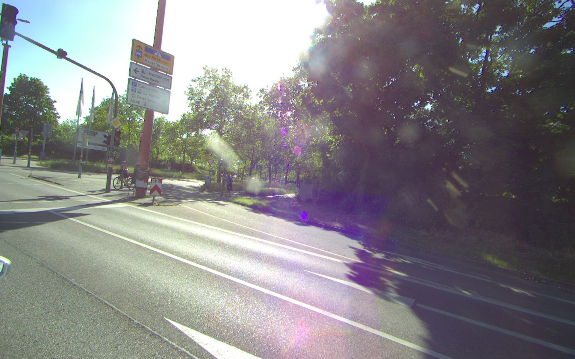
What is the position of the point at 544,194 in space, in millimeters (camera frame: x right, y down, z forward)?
(8322, 198, 9622)

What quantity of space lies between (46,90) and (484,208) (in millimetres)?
70862

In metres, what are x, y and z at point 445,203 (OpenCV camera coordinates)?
(6.50, 0.63, 12.30)

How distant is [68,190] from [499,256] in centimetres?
1804

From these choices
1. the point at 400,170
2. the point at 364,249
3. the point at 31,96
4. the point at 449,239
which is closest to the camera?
the point at 364,249

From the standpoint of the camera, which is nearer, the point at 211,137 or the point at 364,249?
the point at 364,249

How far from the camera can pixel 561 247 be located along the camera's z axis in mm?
10131

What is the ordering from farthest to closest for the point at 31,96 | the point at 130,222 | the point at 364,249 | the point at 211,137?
the point at 31,96 → the point at 211,137 → the point at 364,249 → the point at 130,222

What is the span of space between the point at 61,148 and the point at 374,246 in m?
70.9

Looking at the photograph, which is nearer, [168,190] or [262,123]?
[168,190]

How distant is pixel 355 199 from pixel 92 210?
11508 millimetres

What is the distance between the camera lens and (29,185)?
13493 millimetres

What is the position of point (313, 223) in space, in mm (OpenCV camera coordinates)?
(1107, 1545, 13125)

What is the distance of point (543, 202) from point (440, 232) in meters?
3.37

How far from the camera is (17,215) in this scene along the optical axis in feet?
22.9

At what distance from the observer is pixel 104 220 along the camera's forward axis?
25.9 feet

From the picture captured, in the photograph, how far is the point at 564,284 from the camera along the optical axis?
7.45m

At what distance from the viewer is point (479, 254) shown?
30.7ft

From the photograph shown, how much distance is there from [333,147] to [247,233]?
31.4ft

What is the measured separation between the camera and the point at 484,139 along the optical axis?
10.2m

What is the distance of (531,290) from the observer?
6715 mm

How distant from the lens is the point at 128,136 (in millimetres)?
41300
